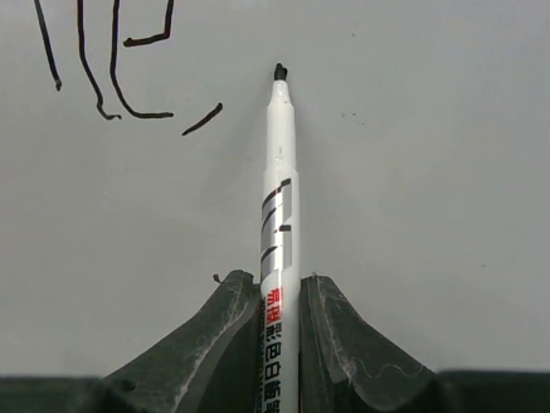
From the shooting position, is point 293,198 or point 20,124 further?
point 20,124

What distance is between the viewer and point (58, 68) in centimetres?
16.9

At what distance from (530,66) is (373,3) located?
0.156ft

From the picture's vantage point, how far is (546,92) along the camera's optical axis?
154 mm

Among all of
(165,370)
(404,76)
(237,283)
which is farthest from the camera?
(404,76)

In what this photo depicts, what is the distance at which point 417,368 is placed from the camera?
81mm

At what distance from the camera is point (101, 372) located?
0.247m

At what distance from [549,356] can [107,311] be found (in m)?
0.177

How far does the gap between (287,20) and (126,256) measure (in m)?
0.107

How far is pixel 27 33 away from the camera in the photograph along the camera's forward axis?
164 mm

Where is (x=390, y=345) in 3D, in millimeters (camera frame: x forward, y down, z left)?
(92, 24, -20)

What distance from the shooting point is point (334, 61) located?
0.515 ft

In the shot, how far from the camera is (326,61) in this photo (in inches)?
6.19

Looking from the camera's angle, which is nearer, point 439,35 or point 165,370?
point 165,370

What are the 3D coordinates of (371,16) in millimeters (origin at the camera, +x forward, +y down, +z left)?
(149, -52, -27)

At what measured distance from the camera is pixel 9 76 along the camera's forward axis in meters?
0.173

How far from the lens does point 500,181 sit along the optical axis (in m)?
0.170

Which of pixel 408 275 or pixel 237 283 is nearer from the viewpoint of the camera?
pixel 237 283

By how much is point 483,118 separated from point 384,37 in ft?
0.127

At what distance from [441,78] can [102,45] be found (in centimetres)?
9.9

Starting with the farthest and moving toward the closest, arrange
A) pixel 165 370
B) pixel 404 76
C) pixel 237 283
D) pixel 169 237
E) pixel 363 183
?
pixel 169 237 → pixel 363 183 → pixel 404 76 → pixel 237 283 → pixel 165 370

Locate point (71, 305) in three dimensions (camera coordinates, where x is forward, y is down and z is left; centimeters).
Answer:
(22.5, 4.1, 8.3)

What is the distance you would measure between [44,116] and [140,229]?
1.97 inches
